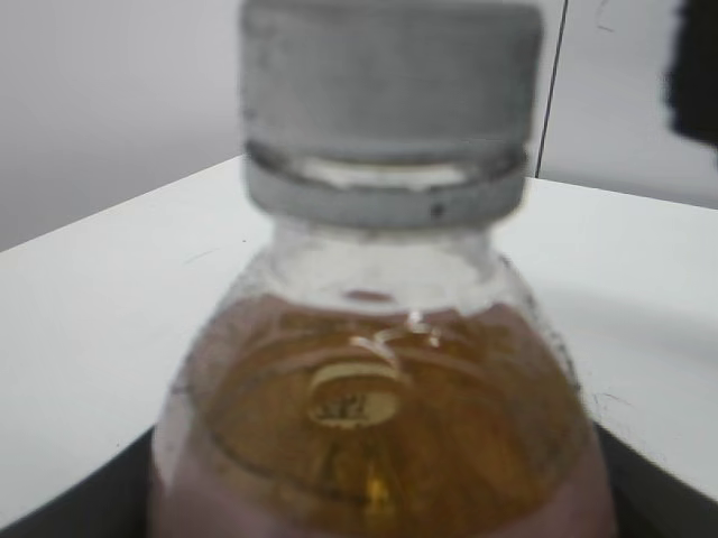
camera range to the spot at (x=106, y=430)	264mm
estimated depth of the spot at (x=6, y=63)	532mm
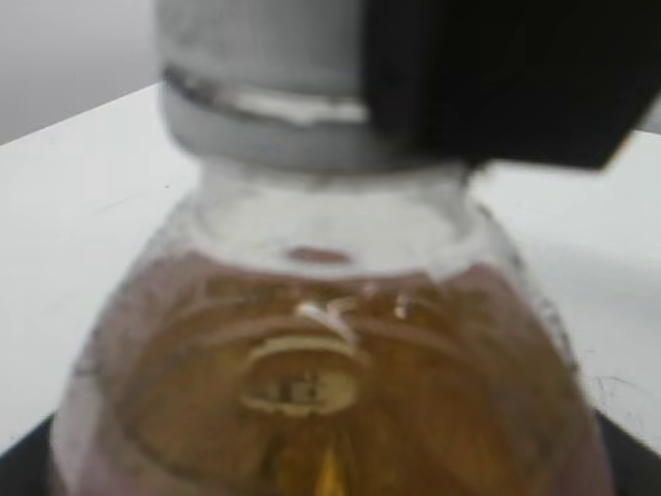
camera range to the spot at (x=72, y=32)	660mm
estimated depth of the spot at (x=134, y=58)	735mm
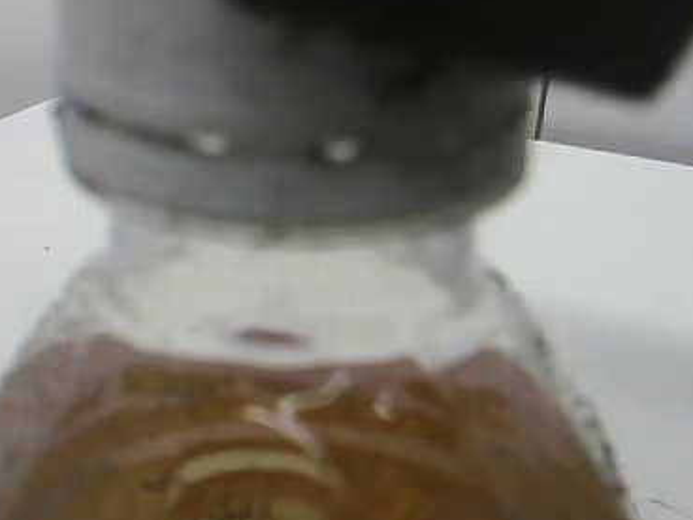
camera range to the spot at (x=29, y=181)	510mm
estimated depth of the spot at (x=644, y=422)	340mm
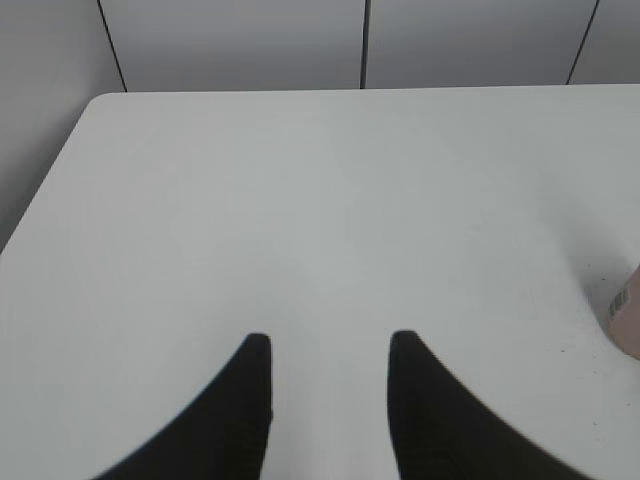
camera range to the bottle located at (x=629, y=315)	395mm
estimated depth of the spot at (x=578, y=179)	567mm
